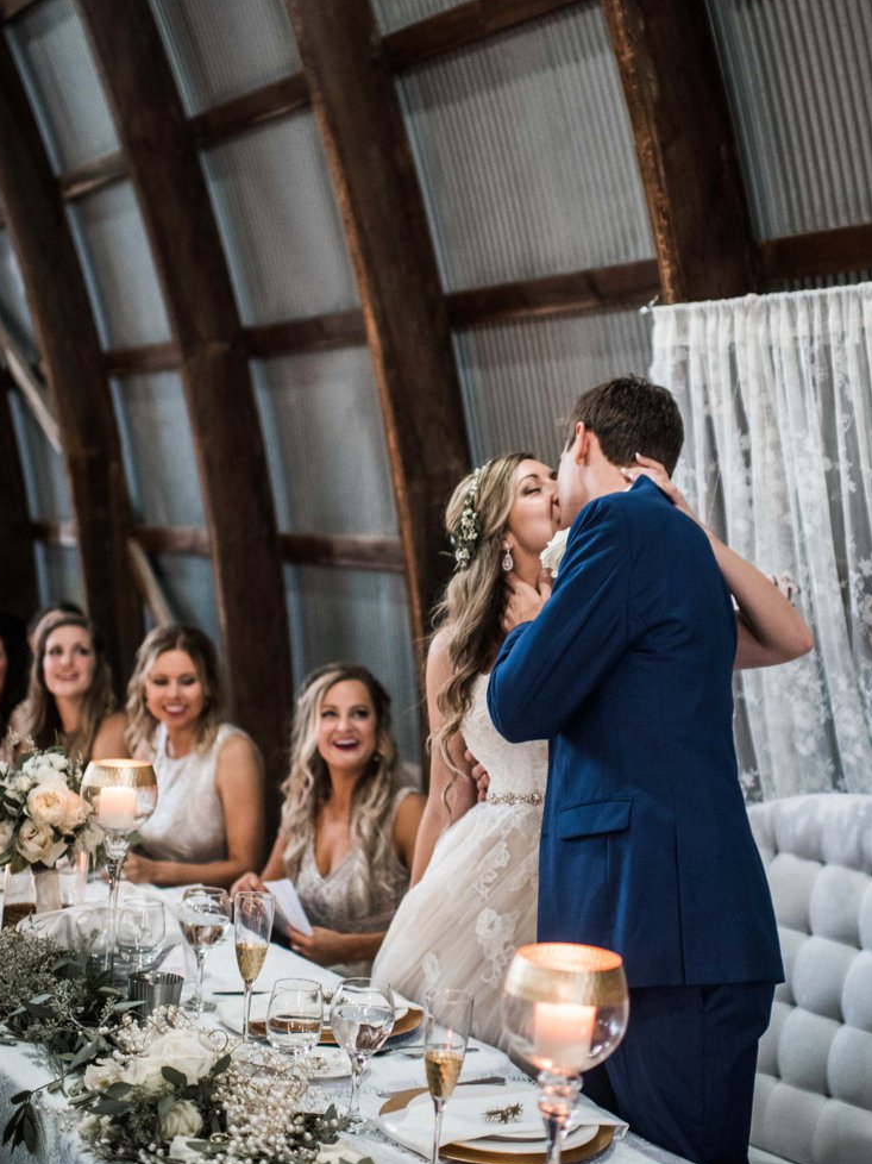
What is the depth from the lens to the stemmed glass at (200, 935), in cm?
247.9
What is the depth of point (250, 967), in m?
2.363
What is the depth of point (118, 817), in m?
2.889
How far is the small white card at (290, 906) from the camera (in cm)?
354.1
